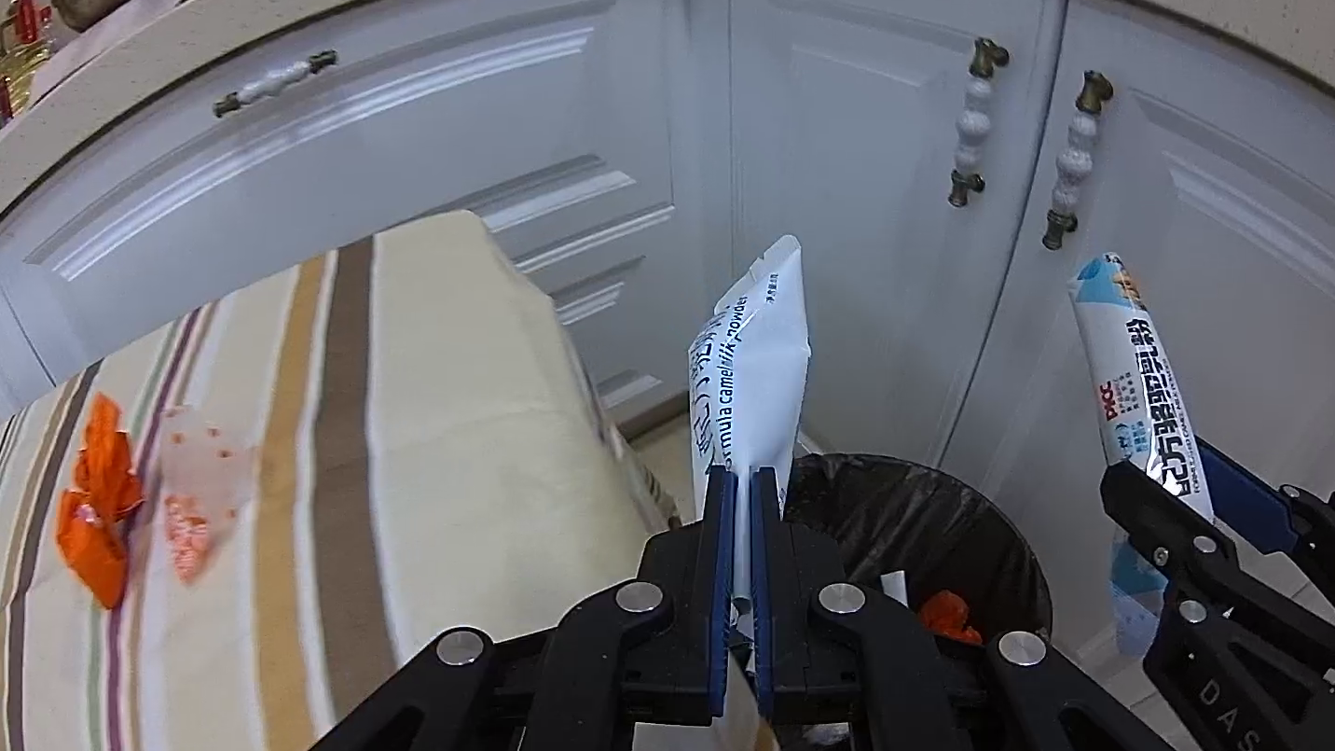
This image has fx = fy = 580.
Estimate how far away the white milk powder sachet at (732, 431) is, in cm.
14.4
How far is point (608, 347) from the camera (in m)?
0.747
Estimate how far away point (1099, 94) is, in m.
0.257
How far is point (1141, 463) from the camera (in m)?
0.143
